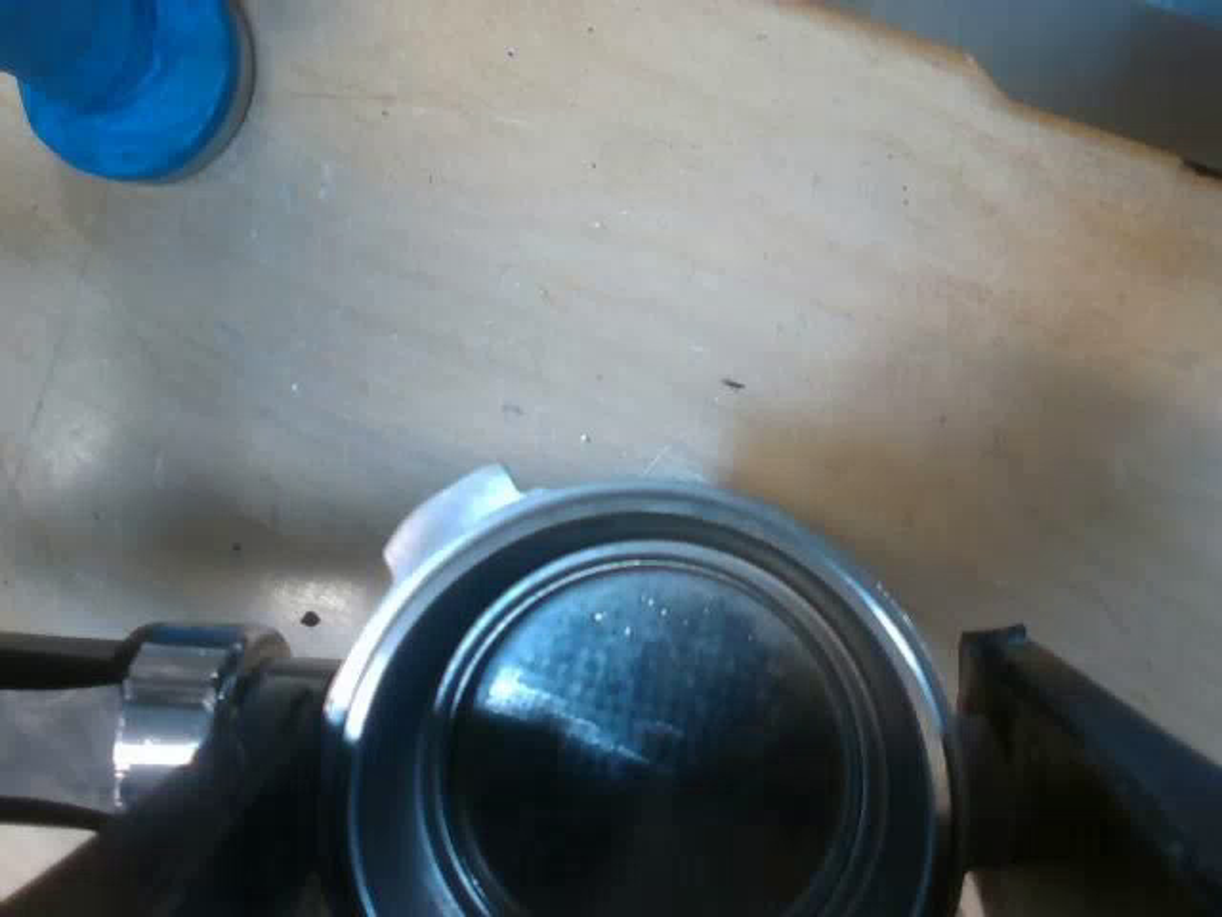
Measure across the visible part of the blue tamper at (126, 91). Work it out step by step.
Physical span ≈ 4.9 cm
Edge pixels: (20, 91), (254, 91)
Span in the image = 254 - 20 = 234 px
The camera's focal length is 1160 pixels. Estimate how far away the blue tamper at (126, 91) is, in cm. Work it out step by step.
Depth = focal length * physical span / span in the image = 1160 * 4.9 / 234 = 24.3 cm
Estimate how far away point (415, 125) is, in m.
0.248
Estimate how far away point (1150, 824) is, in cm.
7.9
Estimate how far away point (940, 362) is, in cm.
22.9
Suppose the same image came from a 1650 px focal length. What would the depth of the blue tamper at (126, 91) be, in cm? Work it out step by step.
Depth = focal length * physical span / span in the image = 1650 * 4.9 / 234 = 34.6 cm
